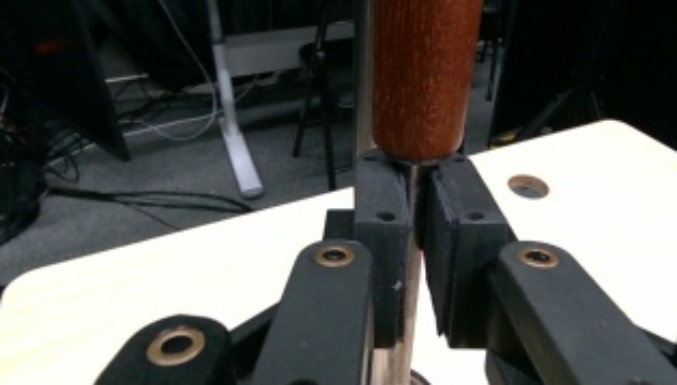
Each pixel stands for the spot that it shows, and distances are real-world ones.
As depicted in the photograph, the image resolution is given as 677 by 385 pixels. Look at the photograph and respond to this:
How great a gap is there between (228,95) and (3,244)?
0.829 meters

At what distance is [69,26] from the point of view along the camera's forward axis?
134.0 centimetres

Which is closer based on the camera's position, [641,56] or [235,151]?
[641,56]

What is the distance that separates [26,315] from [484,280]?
0.465 metres

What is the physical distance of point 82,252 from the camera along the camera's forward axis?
4.670 ft

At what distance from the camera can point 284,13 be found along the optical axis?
1.877 m

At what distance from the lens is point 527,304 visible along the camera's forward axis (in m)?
0.063

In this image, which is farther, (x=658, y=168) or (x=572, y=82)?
(x=572, y=82)

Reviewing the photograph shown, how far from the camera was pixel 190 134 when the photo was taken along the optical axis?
6.413 ft

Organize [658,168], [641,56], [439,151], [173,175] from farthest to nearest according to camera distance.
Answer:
[173,175]
[641,56]
[658,168]
[439,151]

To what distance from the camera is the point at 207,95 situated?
2.176 meters

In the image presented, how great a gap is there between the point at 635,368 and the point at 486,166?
56.3cm

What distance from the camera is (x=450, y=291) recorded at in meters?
0.084

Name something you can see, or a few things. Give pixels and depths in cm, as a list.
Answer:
- wooden handle (428, 37): 8.5 cm

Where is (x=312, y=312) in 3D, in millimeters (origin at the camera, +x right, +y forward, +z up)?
(-3, 63, -16)

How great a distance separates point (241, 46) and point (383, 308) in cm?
172.9

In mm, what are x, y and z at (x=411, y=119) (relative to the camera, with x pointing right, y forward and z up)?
(15, 94, 15)

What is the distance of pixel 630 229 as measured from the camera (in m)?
0.490
